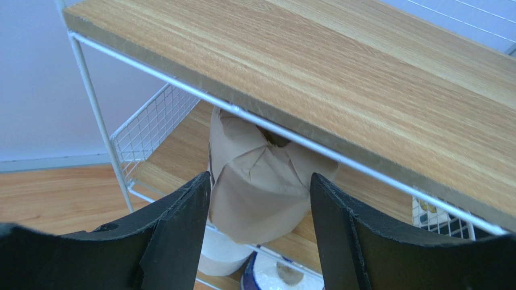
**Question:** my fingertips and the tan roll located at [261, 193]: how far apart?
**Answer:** About 0.015 m straight-line.

